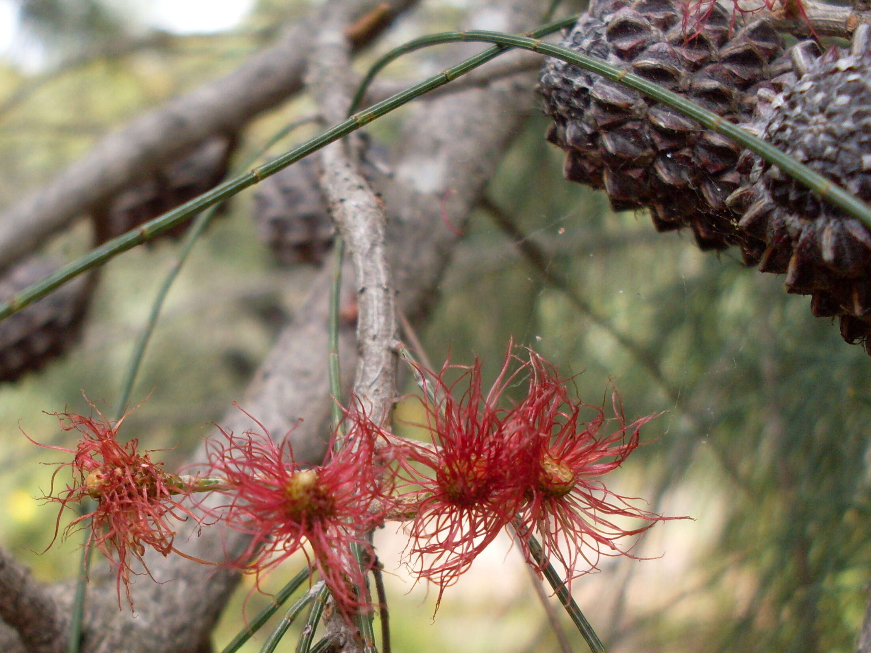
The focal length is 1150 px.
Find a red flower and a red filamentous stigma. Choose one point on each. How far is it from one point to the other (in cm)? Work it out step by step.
Red flower: at (459, 472), depth ≈ 8.4 cm
Red filamentous stigma: at (572, 474), depth ≈ 8.5 cm
Offset across the image ≈ 0.9 cm
Depth offset = 8.5 − 8.4 = 0.1 cm
Straight-line distance = √(offset across the image² + depth offset²) = √(0.9² + 0.1²) = 0.9 cm
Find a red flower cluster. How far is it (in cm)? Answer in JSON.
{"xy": [357, 495], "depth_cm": 8.0}
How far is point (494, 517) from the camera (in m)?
0.085
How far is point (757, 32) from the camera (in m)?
0.085
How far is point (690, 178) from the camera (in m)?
0.084
